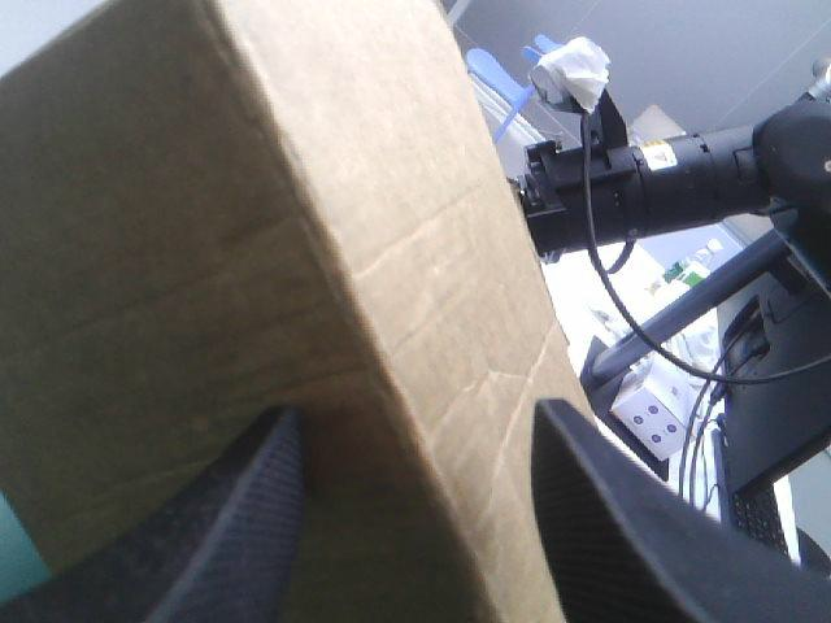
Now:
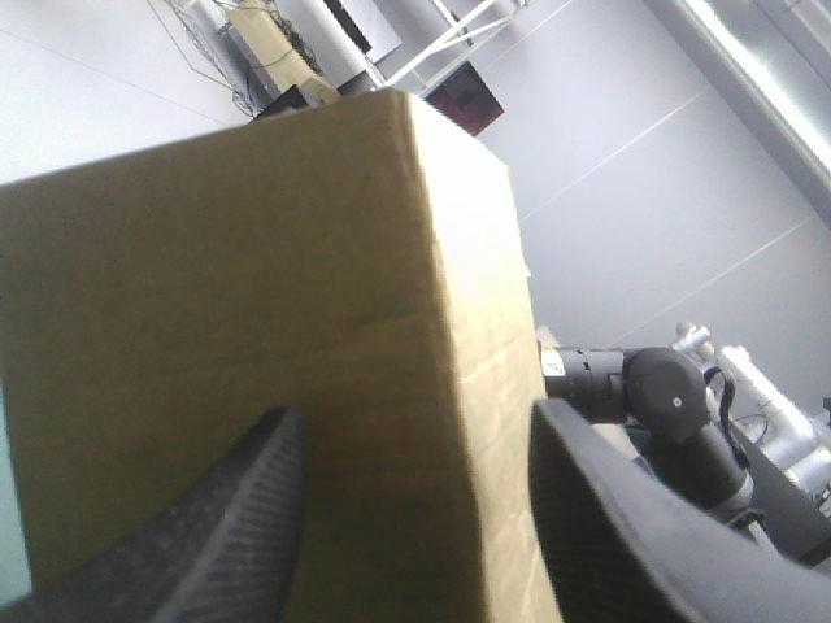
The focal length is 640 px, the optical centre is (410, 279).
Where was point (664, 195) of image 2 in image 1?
out of view
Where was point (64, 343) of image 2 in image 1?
out of view
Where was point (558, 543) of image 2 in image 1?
on the gripper
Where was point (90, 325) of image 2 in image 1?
out of view
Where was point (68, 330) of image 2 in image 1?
out of view
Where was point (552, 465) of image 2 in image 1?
on the gripper
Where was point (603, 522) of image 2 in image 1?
on the gripper
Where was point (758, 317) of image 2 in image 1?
out of view
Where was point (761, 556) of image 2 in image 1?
on the gripper
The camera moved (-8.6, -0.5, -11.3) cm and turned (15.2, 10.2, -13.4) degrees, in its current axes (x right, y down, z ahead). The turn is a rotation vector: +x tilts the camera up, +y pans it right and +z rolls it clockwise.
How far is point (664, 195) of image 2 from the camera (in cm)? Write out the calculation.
Match in image 1: out of view, so can't triangulate
Depth by eye ~ 363.3 cm
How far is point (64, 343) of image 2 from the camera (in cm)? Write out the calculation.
Match in image 1: out of view, so can't triangulate
Depth by eye ~ 13.0 cm
